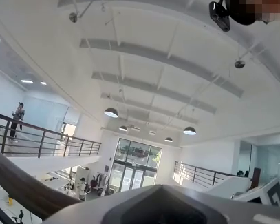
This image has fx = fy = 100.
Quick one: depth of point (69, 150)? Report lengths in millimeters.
Approximately 3938 millimeters

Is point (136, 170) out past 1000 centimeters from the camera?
No

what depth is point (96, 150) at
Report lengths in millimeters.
Approximately 6404 millimeters

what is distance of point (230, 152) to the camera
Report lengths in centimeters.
Approximately 245.6 centimeters

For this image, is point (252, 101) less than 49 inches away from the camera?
No

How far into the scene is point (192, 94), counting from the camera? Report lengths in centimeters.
Approximately 359.7 centimeters

